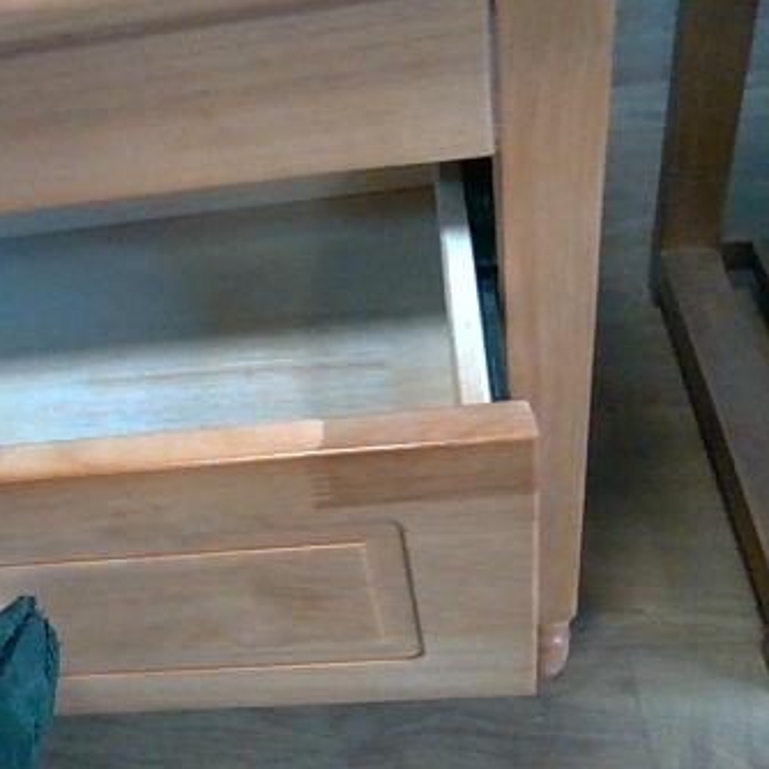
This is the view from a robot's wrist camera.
<question>Looking at the image, how far left or right of the fingertips is the drawer at column 270, row 542?
a: left by 2.6 cm
b: right by 2.6 cm</question>
<answer>a</answer>
<question>From where this photo was taken, how far away is the drawer at column 270, row 542?
a: 57.8 cm
b: 27.2 cm</question>
<answer>b</answer>
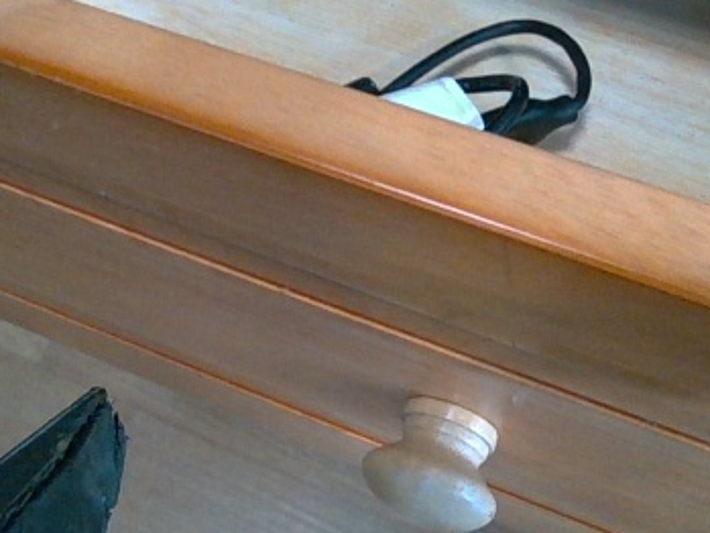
<question>Looking at the image, how far left or right of the fingertips is the drawer at column 51, row 27?
a: left by 5.3 cm
b: right by 5.3 cm</question>
<answer>a</answer>
<question>From where this photo was taken, how far away is the drawer at column 51, row 27?
a: 11.4 cm
b: 19.4 cm</question>
<answer>a</answer>
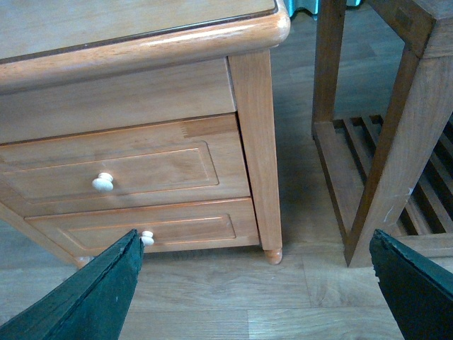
<question>Looking at the image, how far left or right of the fingertips is the drawer at column 219, row 223?
a: left by 2.1 cm
b: right by 2.1 cm</question>
<answer>a</answer>
<question>From where this photo was taken, how far away is the drawer at column 219, row 223?
a: 23.9 cm
b: 45.6 cm
c: 87.1 cm</question>
<answer>b</answer>
